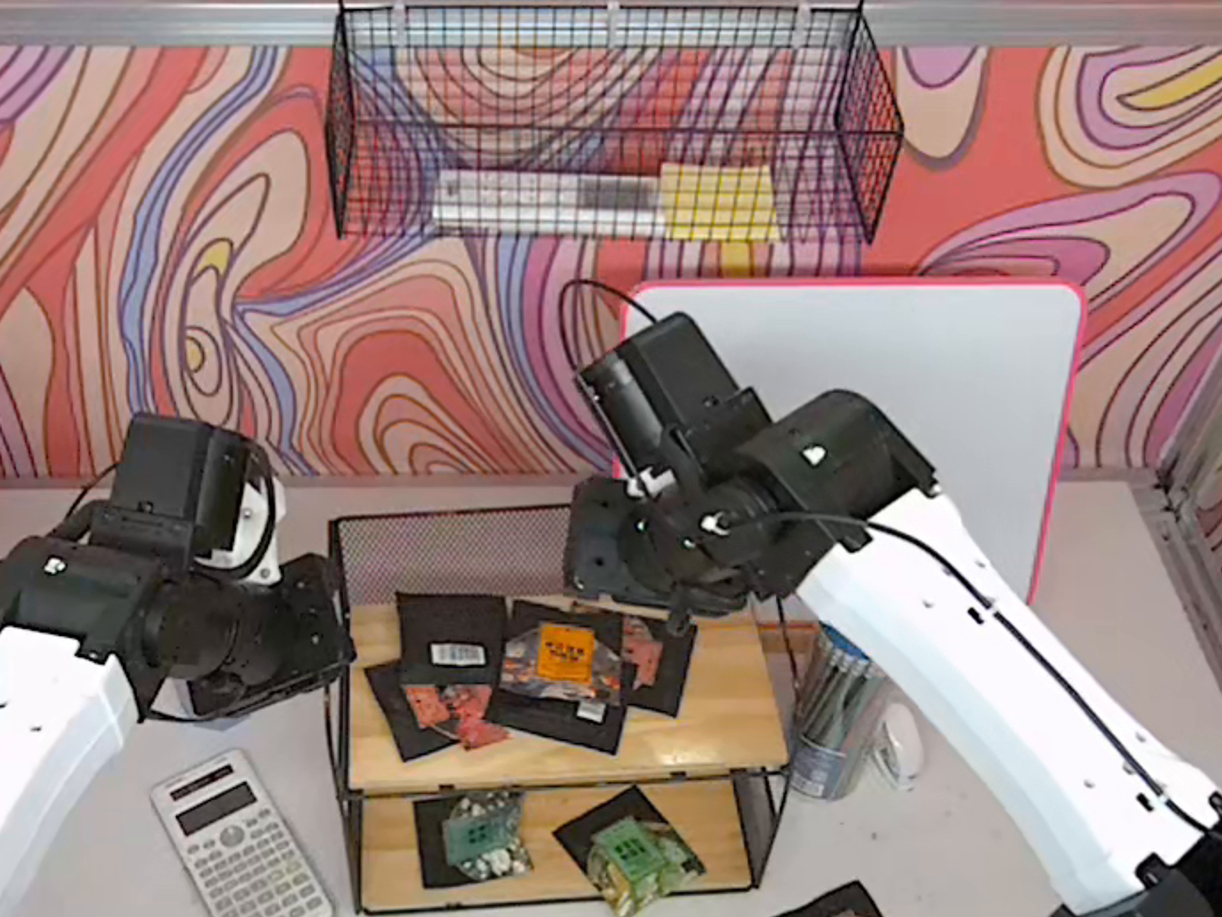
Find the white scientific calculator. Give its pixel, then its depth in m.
(235, 848), 0.971 m
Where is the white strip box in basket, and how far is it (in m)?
(469, 208), 0.836 m
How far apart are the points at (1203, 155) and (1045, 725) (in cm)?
71.8
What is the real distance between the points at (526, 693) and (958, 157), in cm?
56.3
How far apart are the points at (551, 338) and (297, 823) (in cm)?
47.5
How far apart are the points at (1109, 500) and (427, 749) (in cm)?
75.2
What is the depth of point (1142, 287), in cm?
111.2
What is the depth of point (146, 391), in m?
1.182
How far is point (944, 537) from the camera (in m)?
0.554
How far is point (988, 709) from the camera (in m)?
0.520
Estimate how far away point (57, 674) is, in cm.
52.3
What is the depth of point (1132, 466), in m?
1.261
